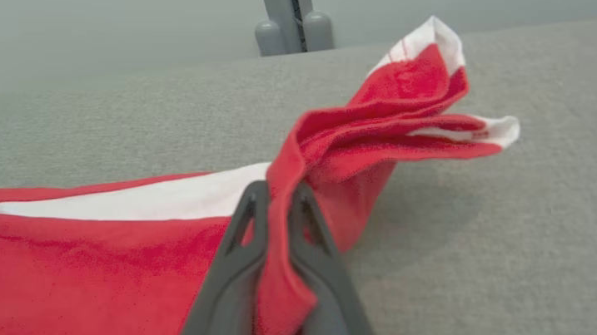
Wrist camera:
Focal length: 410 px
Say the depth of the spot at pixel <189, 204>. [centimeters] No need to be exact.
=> About 19 cm.
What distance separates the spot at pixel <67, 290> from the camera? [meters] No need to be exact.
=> The depth is 0.17 m.
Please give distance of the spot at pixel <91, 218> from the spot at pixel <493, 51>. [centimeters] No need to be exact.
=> It's about 26 cm.
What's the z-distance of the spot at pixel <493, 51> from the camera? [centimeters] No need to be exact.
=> Approximately 26 cm.
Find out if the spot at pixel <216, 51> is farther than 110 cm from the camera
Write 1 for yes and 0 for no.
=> 0
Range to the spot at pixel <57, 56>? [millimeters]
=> Looks like 668 mm.
